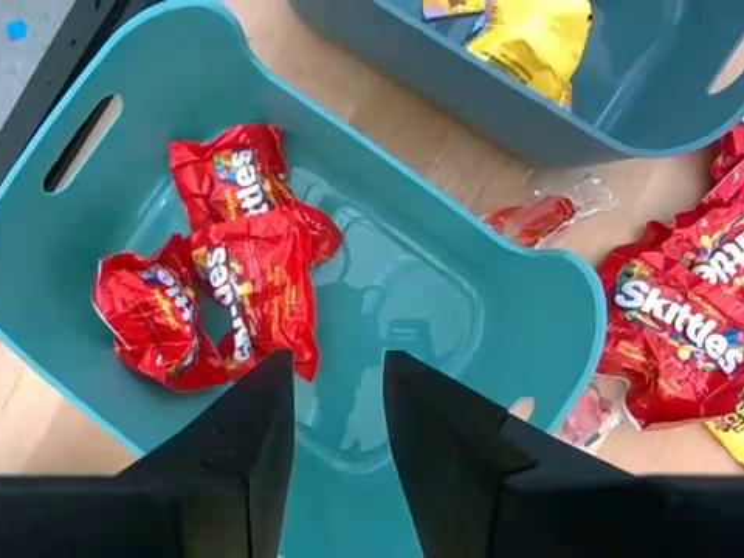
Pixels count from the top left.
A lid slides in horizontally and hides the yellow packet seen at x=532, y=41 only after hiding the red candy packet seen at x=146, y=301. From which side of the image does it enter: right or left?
left
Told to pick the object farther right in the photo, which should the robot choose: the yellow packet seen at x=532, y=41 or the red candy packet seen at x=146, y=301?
the yellow packet
